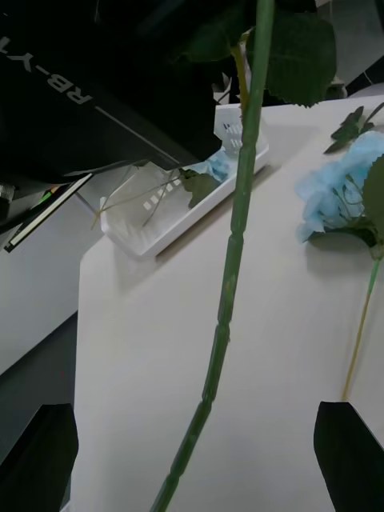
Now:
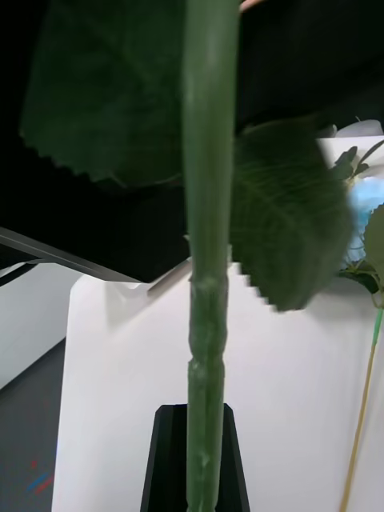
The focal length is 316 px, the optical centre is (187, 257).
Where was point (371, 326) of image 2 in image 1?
[367, 278]
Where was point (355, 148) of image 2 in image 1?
[362, 108]
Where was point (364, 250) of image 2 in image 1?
[363, 204]
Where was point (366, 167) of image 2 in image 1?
[371, 126]
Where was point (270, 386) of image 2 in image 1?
[271, 334]
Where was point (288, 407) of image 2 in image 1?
[287, 352]
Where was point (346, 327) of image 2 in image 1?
[343, 279]
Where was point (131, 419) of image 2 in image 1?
[143, 369]
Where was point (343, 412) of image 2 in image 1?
[337, 353]
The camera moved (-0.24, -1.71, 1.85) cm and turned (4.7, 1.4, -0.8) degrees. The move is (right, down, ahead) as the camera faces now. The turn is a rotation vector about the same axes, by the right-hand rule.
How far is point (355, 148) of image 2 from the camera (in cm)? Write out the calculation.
In image 1: (362, 108)
Lens distortion: small
With the camera's turn undone = (362, 108) rotated by (-4.7, -1.4, 0.8) degrees = (348, 142)
Shift in x = 348 − 355 = -7 px, too small to triangulate
Depth ≈ 53.8 cm
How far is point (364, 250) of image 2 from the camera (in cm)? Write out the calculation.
In image 1: (363, 204)
Lens distortion: small
With the camera's turn undone = (363, 204) rotated by (-4.7, -1.4, 0.8) degrees = (352, 233)
Shift in y = 233 − 250 = -17 px
Pixels from centre = 233 − 257 = -24 px
Depth = (focal length × move down − pixels from centre × move ahead) ÷ shift = (316 × (-1.71) − (-24) × 1.85) ÷ (-17) = (-540.36 − (-44.4)) ÷ (-17) = -495.96 ÷ (-17) = 29.2 cm
